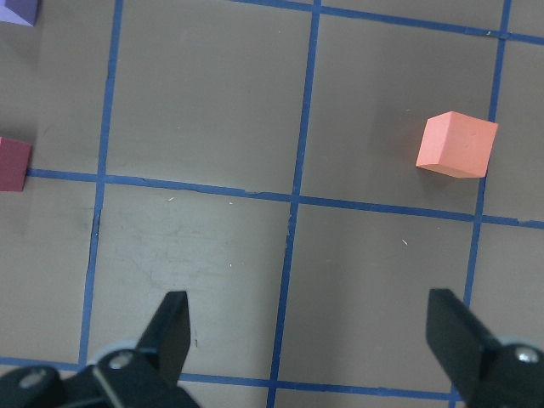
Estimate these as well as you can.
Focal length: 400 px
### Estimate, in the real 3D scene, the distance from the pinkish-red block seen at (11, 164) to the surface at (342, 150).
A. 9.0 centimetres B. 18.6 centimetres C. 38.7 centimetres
C. 38.7 centimetres

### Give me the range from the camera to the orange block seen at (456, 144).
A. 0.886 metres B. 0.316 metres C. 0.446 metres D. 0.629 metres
C. 0.446 metres

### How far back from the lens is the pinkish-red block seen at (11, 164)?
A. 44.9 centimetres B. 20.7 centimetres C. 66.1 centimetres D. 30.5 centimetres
A. 44.9 centimetres

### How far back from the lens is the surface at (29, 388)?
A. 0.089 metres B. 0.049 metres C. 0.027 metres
A. 0.089 metres

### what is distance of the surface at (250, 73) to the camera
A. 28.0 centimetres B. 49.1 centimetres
B. 49.1 centimetres

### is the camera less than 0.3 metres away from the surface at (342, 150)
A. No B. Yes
A. No

